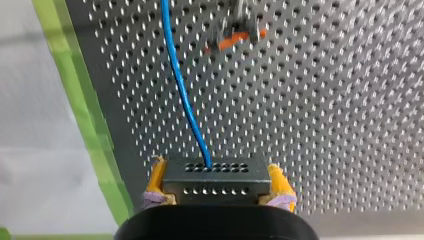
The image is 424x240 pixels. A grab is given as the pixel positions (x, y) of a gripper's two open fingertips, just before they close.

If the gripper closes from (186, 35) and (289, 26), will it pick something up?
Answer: Yes

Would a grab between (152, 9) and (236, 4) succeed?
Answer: No

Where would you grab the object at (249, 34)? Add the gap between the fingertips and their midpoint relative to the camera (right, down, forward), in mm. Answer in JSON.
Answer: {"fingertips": [[233, 5], [239, 54]], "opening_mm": 34, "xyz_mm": [16, -69, 214]}

